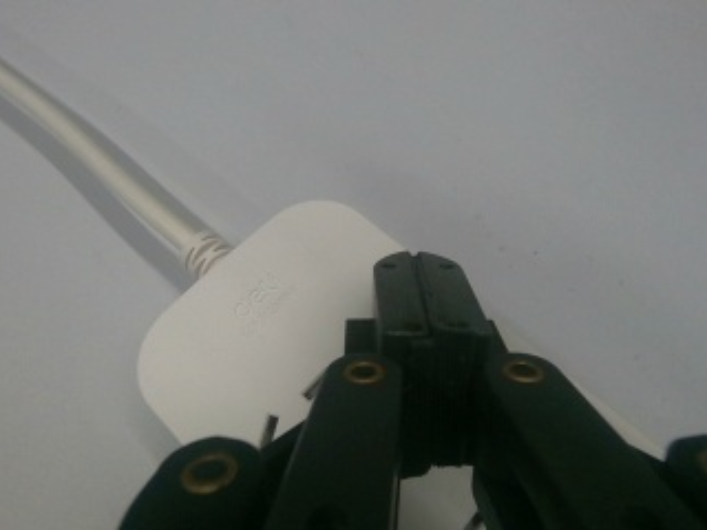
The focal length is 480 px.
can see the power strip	1
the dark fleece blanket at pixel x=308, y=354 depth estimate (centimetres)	Not found
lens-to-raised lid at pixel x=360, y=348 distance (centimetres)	Not in view
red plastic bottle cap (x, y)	Not in frame
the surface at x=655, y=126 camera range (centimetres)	17.8
